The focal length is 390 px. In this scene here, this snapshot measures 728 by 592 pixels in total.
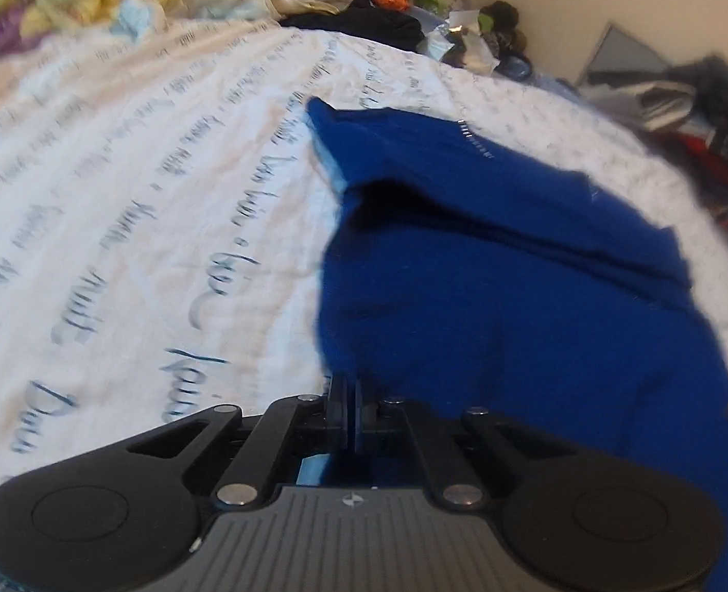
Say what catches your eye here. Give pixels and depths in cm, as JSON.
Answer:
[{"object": "blue garment", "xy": [510, 277], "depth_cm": 23.9}, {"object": "bed sheet", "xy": [124, 216], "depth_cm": 18.8}]

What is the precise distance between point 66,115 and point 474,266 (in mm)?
354

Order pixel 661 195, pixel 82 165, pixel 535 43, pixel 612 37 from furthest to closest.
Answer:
pixel 535 43 → pixel 612 37 → pixel 661 195 → pixel 82 165

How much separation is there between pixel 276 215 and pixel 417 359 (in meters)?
0.118

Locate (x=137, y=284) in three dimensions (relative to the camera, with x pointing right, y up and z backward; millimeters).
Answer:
(-110, 5, -164)

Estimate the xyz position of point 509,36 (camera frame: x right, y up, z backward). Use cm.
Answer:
(105.5, 183.2, -212.0)

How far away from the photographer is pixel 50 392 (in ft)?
0.385

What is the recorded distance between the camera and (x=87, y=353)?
135 mm

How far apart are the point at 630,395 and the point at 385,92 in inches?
15.68

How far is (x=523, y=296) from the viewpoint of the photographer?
232mm

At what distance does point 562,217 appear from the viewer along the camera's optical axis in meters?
0.319

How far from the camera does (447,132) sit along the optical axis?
364 mm

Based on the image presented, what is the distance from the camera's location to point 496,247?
25.5 centimetres

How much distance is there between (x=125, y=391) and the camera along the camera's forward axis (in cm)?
13.2

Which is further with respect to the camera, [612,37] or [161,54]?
[612,37]

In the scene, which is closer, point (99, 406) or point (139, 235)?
point (99, 406)

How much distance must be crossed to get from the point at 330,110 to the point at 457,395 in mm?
254

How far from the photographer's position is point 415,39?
2.181 ft
